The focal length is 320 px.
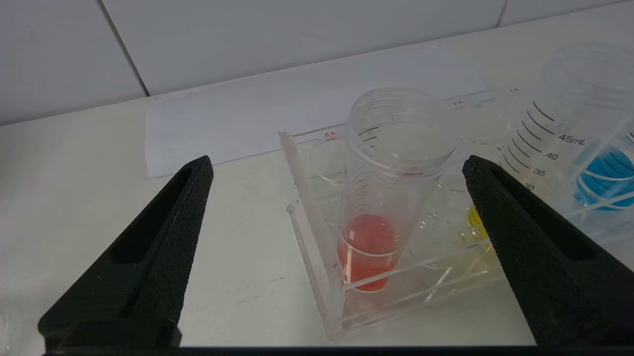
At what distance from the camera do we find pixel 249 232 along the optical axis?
8.32 inches

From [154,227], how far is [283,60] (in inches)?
10.99

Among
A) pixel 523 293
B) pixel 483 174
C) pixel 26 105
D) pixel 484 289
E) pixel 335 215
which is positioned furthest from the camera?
pixel 26 105

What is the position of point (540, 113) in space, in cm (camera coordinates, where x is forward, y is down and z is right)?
(11.2, -2.2, 8.0)

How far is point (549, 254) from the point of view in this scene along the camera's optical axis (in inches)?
2.96

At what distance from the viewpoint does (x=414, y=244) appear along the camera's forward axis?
0.652 feet

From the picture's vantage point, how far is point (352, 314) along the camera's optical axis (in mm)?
174

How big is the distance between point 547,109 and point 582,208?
118 mm

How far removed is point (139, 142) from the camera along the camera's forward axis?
27.2 cm

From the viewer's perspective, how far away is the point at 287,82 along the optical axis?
1.028 ft

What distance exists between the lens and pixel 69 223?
221 mm

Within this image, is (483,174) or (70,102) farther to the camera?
(70,102)

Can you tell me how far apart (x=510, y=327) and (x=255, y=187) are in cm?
17.7

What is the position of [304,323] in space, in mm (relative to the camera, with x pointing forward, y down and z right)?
(174, 81, -5)

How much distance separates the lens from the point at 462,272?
0.19 meters

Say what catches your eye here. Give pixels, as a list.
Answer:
- clear rack (317, 276)
- red tube (373, 237)
